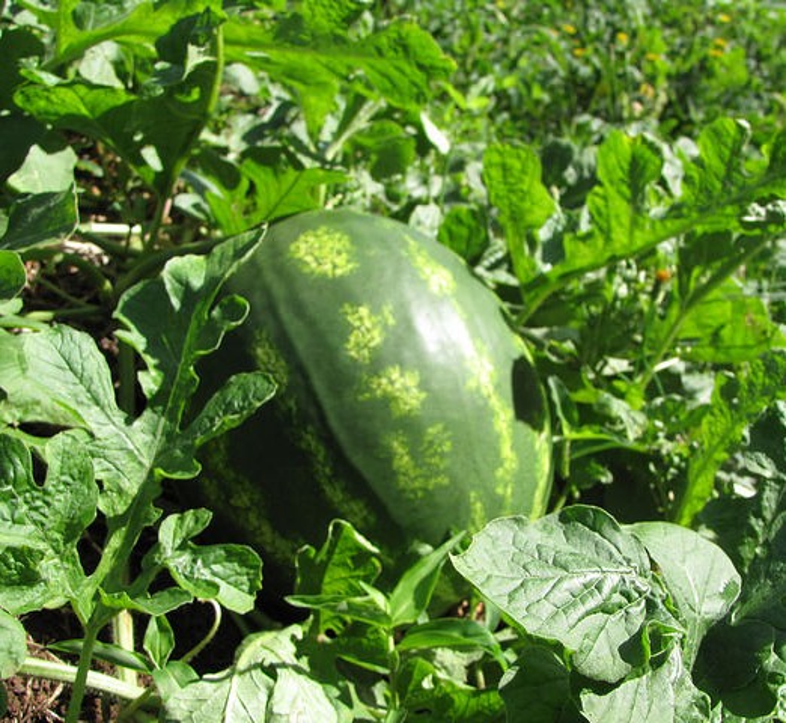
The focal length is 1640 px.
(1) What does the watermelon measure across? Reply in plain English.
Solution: From the image, the width of the watermelon is estimated at 0.207 metres.
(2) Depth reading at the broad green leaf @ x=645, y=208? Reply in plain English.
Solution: The broad green leaf @ x=645, y=208 has a depth from the camera of 1.080 metres.
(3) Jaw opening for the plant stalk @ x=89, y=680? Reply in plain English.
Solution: The plant stalk @ x=89, y=680 is approximately 0.008 metres in width.
